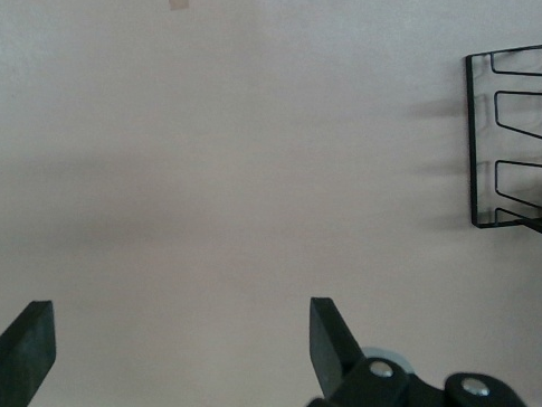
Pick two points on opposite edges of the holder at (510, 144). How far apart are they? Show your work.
Actual size ≈ 22.8 cm
Opposite edges: (515, 48), (515, 225)
Apparent size = 225 − 48 = 177 px
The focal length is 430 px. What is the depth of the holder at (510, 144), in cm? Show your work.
Distance = focal length × actual size ÷ apparent size = 430 × 22.8 ÷ 177 = 55.4 cm
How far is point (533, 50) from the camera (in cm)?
53.4
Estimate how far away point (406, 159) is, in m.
0.562
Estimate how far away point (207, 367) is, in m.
0.619
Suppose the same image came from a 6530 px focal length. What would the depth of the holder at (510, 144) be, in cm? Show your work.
Distance = focal length × actual size ÷ apparent size = 6530 × 22.8 ÷ 177 = 841.2 cm
